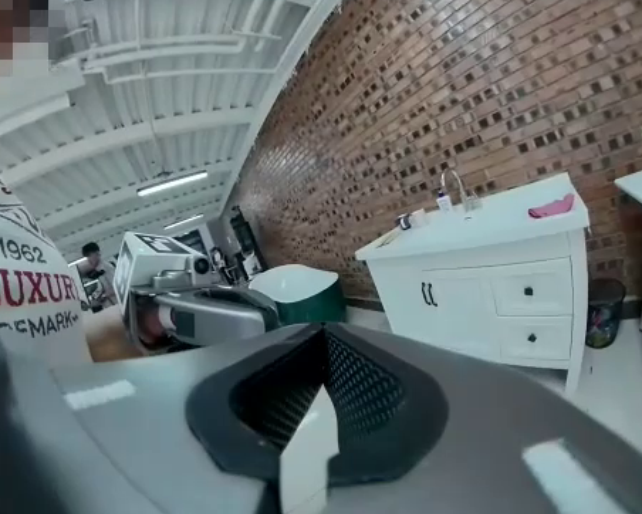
1. Which one is less deep in the scene, the point at (487,47) or the point at (189,384)?
a) the point at (189,384)
b) the point at (487,47)
a
2. Tell me the distance between the camera and the point at (389,318).
a) 2.06 m
b) 0.81 m
c) 1.29 m
d) 3.29 m
c
3. What's the 3D distance the point at (135,128) to the point at (487,47)?
a) 3.70 m
b) 6.80 m
c) 12.50 m
a
